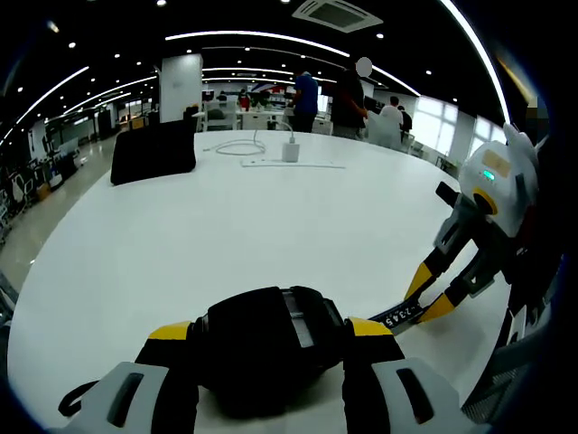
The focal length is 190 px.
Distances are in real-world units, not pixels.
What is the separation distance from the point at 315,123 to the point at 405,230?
3.21 metres

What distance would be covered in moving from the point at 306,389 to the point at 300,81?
117.15 inches

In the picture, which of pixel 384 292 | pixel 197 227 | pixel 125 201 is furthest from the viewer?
pixel 125 201

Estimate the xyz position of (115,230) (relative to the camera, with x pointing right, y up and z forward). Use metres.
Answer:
(-0.256, -0.001, 0.218)

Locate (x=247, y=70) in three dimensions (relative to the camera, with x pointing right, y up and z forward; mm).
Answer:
(-1012, 4947, 4438)

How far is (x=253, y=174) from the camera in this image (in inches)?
15.73

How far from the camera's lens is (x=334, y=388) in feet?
0.35

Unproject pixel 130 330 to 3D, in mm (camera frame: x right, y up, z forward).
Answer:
(-137, -93, 119)

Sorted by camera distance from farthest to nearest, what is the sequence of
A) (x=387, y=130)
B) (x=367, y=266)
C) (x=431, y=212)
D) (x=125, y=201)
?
(x=387, y=130)
(x=431, y=212)
(x=125, y=201)
(x=367, y=266)

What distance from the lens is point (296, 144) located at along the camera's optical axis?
18.48 inches

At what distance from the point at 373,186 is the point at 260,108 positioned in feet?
10.30

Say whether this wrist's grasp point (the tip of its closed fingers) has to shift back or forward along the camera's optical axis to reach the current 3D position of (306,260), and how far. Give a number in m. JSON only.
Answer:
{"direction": "forward", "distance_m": 0.099}

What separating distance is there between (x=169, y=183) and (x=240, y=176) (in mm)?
154

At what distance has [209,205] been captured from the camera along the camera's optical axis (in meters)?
0.29

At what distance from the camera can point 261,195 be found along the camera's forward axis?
0.33 m

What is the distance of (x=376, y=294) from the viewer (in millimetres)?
182

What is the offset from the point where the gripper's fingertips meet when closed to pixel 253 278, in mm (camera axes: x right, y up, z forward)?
(-30, 9, 74)

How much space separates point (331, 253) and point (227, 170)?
30.8 cm

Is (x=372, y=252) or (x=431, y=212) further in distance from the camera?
(x=431, y=212)

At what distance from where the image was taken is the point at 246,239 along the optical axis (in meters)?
0.23

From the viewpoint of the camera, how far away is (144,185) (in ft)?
1.10

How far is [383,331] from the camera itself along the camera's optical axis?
8.1 centimetres

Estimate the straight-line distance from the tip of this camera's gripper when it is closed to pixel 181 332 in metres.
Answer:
0.07

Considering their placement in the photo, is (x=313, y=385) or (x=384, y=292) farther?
(x=384, y=292)

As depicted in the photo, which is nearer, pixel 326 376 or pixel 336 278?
pixel 326 376

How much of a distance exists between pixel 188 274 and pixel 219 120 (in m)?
2.84

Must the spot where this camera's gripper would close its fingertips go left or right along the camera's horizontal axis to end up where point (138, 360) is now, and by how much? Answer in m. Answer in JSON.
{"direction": "left", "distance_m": 0.064}
